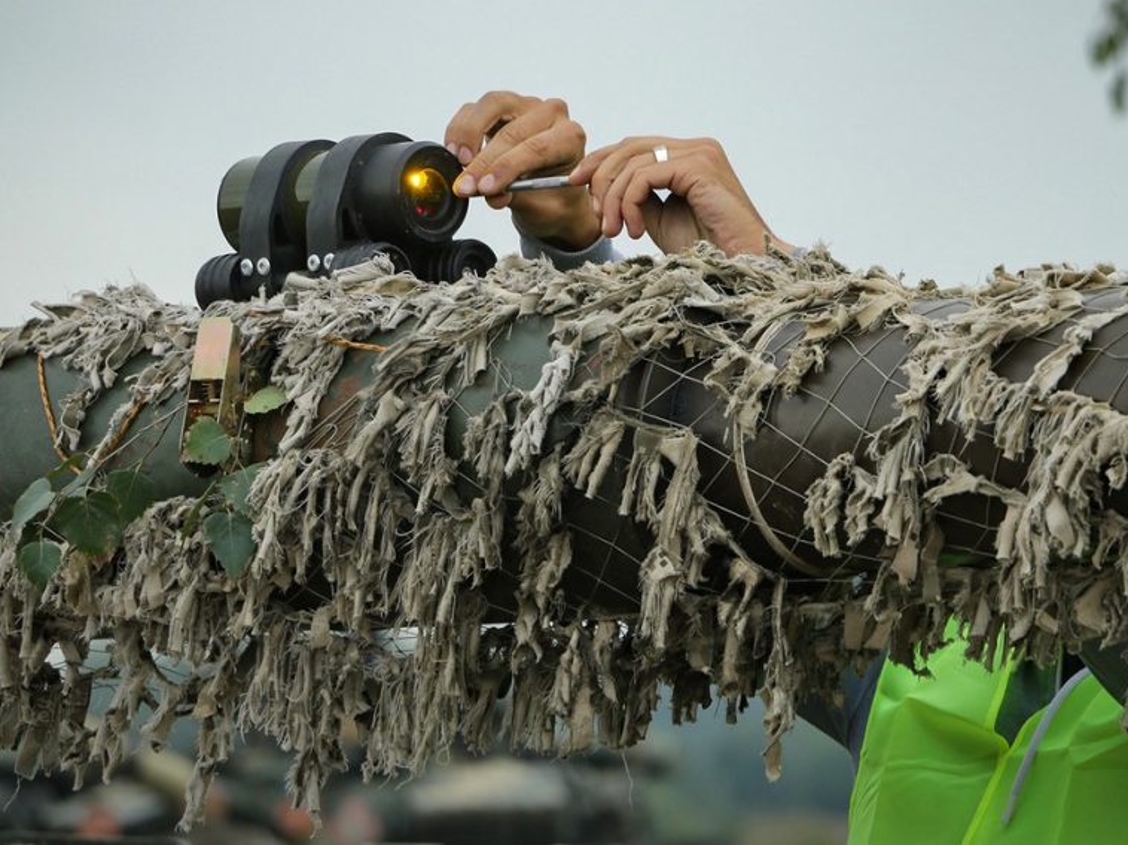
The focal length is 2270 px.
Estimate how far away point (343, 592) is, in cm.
129.6
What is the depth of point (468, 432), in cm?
124.9
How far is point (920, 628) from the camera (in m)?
1.23
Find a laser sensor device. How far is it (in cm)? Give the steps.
Pixel: (338, 214)
Endpoints: (222, 229), (463, 200)
Apparent size = √((463 − 222)² + (229 − 200)²) = 243 px
Real size ≈ 17.0 cm
Distance from the camera = focal length × real size ÷ apparent size = 2270 × 17.0 ÷ 243 = 158.8 cm
